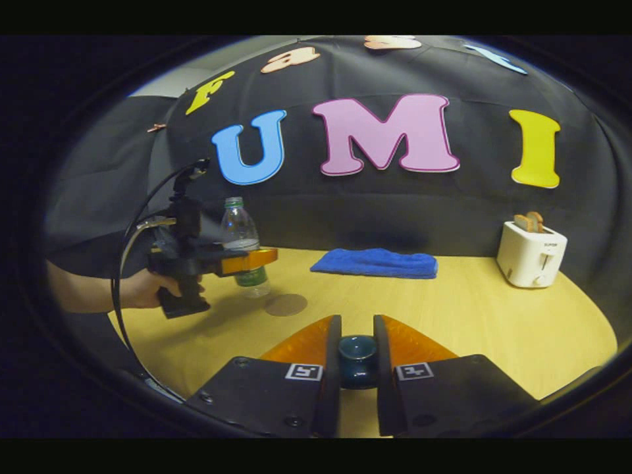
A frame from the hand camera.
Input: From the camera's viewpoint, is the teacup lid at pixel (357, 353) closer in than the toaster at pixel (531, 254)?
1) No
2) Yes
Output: 2
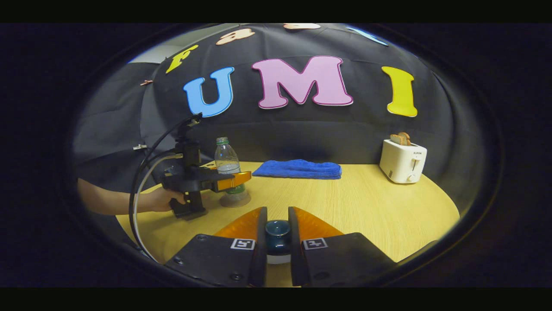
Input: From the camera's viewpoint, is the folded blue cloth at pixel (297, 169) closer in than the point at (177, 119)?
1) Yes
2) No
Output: 1
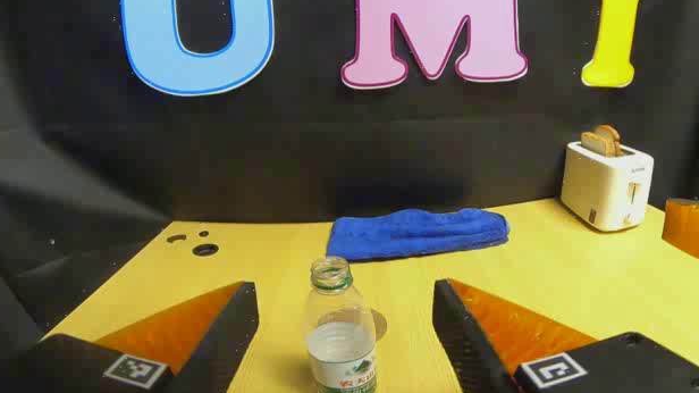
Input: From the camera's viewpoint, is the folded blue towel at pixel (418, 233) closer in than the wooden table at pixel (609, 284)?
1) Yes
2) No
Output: 2
